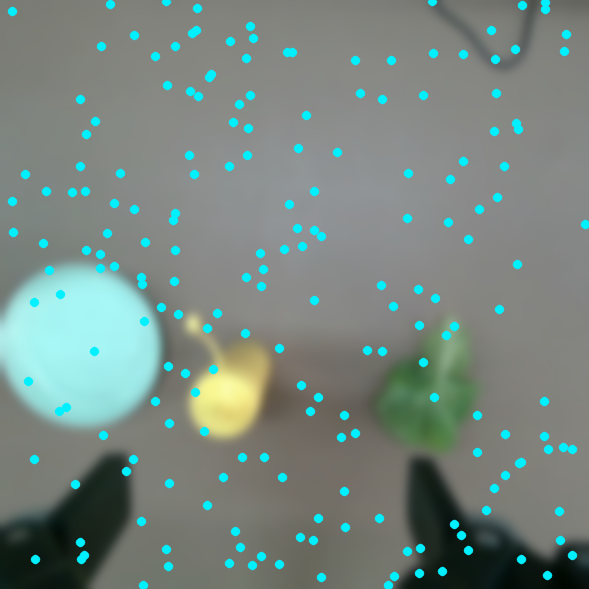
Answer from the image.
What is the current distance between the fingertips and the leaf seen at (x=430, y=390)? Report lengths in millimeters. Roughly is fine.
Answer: 449
